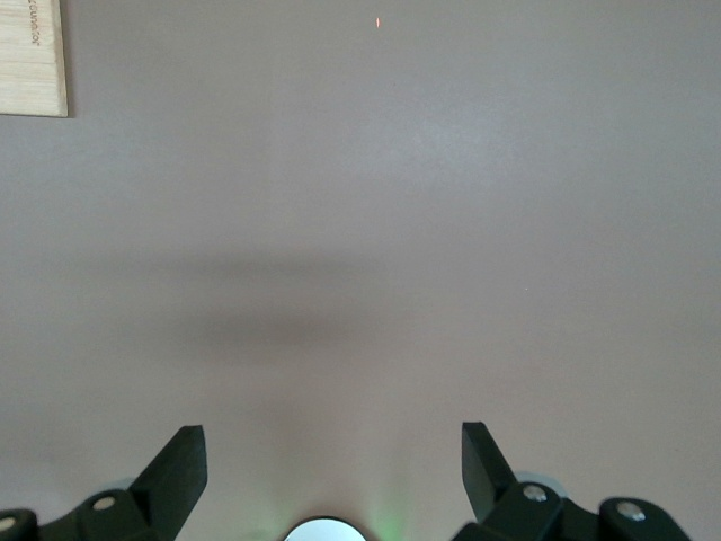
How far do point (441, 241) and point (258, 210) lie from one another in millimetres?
260

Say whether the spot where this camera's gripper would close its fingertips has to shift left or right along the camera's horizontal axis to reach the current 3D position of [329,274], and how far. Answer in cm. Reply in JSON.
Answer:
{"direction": "left", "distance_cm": 3.8}

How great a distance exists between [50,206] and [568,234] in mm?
736

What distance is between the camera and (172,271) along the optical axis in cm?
63.1

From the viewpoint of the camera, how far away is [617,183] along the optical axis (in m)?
0.594

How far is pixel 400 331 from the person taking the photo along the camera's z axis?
2.100ft

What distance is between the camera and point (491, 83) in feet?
1.884

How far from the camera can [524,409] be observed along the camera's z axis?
0.658 meters

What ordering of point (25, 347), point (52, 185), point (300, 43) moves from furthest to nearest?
point (25, 347)
point (52, 185)
point (300, 43)

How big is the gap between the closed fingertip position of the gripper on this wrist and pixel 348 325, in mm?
477

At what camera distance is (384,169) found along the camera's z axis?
1.962ft

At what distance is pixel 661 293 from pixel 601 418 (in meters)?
0.207

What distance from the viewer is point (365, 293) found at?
2.070 feet

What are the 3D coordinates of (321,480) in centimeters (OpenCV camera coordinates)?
(-6.6, 33.1, 68.9)

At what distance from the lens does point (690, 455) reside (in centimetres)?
66.6

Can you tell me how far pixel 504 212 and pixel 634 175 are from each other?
18.3 centimetres

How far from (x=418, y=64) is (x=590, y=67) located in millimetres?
226

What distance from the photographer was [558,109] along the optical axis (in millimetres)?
578

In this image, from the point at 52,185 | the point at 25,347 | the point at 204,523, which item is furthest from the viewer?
the point at 204,523

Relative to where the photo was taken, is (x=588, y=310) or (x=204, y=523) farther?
(x=204, y=523)

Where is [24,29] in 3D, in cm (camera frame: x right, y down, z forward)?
(-44.2, -31.6, 56.5)

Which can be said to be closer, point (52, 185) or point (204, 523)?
point (52, 185)

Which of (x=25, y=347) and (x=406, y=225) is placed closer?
(x=406, y=225)

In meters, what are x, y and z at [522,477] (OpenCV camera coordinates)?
(0.249, 0.322, 0.679)

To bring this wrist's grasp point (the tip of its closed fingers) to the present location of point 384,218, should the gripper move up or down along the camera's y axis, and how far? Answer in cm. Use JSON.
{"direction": "up", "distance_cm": 13.5}

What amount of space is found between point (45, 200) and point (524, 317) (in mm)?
707

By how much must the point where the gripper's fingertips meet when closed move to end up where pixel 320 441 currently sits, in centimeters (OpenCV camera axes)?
(-5.6, 20.3, 51.2)
